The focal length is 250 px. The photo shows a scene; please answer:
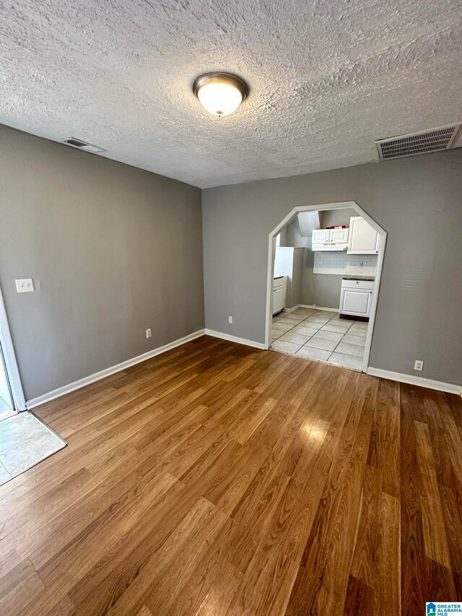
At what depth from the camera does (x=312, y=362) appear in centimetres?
335

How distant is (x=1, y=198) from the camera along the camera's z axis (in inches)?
80.0

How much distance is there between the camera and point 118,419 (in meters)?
2.23

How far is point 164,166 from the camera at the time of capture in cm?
290

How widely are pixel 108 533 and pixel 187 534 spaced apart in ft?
1.42

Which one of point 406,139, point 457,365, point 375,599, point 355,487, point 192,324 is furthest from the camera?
point 192,324

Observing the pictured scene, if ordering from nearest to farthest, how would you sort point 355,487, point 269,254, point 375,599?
point 375,599
point 355,487
point 269,254

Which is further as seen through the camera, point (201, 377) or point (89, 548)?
point (201, 377)

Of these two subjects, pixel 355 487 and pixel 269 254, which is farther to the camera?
pixel 269 254

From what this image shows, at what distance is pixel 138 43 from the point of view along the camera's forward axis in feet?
3.78

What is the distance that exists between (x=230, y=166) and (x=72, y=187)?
168 centimetres

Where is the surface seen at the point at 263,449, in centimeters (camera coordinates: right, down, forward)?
(25, 110, 190)

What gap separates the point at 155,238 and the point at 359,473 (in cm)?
325

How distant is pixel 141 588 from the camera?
3.66ft

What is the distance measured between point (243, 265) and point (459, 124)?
2554 millimetres

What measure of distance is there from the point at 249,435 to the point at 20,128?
3.15 meters

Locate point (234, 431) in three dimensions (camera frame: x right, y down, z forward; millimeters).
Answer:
(28, 1049, 2082)

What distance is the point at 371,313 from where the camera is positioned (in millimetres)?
2938

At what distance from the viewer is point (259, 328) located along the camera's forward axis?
3791 mm

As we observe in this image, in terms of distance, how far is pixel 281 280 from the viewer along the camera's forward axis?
5.42m

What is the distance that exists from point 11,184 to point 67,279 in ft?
2.90

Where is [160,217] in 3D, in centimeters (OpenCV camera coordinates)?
(-96, -123, 334)
